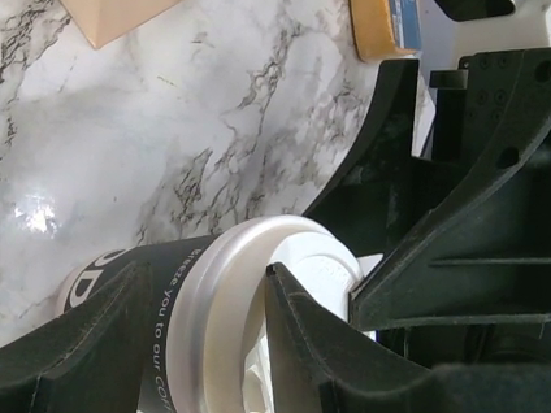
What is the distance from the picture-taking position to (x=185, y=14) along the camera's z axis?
0.970 ft

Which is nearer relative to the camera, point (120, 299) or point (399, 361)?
point (399, 361)

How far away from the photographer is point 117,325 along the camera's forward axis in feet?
0.33

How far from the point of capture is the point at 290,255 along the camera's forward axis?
0.17m

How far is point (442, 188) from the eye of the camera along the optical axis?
25.6 centimetres

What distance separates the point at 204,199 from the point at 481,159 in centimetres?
15.8

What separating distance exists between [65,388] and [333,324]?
0.05 m

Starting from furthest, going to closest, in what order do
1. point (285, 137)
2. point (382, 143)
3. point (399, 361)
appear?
point (285, 137) → point (382, 143) → point (399, 361)

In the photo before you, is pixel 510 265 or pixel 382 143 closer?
pixel 510 265

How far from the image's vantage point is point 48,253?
0.22 meters

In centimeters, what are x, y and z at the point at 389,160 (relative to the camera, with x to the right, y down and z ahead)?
(5.7, -2.4, 26.6)

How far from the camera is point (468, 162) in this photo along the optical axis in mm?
239

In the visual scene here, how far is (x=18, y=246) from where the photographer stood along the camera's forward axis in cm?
21.0

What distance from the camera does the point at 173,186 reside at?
0.922 ft

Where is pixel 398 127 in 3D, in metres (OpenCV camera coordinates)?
(0.061, -0.040, 0.264)

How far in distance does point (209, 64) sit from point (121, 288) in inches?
8.73

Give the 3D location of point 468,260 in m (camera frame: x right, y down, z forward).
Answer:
(0.071, 0.020, 0.194)

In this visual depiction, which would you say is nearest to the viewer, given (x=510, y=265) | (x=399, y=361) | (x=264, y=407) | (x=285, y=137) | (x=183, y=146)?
(x=399, y=361)

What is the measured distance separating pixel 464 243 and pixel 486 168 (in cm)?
2.9

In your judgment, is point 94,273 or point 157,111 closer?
point 94,273

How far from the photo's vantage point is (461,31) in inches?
10.09

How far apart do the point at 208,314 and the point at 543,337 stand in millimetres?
325

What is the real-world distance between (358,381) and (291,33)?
344 mm
